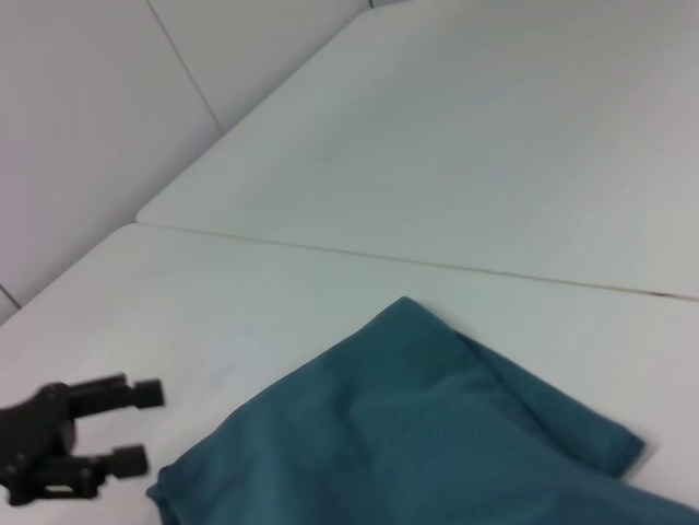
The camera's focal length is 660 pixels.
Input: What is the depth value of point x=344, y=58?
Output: 106.1 cm or so.
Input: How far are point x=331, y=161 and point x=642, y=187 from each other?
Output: I get 37.8 cm.
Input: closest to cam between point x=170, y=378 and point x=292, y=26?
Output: Point x=170, y=378 is closer.
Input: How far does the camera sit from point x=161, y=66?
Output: Around 93.2 cm.
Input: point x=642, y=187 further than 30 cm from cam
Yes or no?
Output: yes
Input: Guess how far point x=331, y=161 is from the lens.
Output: Around 80.4 cm.
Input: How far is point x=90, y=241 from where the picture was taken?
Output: The camera is 90.2 cm from point x=90, y=241.
